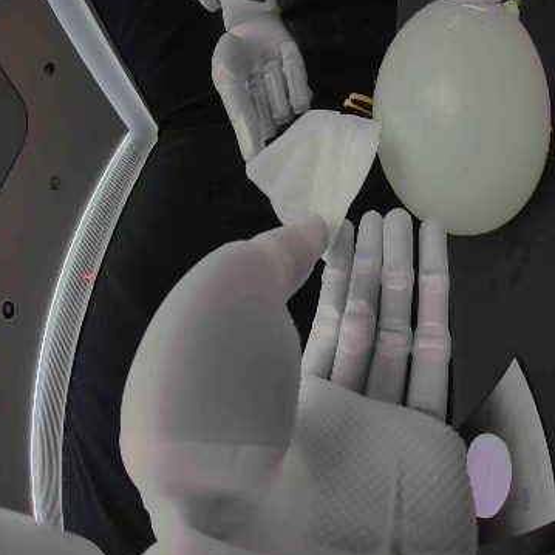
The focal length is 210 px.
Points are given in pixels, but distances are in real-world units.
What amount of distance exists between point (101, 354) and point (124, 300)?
0.986ft

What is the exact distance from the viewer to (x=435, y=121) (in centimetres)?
9.3

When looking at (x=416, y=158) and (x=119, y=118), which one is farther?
(x=119, y=118)

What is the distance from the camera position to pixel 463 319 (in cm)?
22.8

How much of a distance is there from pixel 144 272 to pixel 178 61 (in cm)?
108.3

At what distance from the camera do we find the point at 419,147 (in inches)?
4.32

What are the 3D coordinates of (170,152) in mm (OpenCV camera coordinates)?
(-786, -734, 1323)

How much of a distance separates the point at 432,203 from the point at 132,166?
6.076 ft

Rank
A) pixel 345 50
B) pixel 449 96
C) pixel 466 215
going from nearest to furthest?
1. pixel 449 96
2. pixel 466 215
3. pixel 345 50

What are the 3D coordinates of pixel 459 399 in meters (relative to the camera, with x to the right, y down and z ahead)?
(0.265, 0.144, 0.214)

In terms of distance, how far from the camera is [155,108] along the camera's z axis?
1333 millimetres

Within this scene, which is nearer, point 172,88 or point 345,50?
point 345,50

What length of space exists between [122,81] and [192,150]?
0.787 metres

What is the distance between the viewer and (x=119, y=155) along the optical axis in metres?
1.209

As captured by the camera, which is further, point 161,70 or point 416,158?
point 161,70

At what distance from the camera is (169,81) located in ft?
3.646

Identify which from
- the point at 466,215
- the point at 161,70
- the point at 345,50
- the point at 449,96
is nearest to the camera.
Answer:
the point at 449,96

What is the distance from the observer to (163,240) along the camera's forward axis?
1012 millimetres

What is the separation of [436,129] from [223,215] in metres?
0.911

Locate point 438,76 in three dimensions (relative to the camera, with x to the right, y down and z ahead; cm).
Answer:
(9.7, -9.9, 8.2)

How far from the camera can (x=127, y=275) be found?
102.7 centimetres

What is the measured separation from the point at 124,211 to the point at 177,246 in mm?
781

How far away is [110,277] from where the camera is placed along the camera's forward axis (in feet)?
3.573
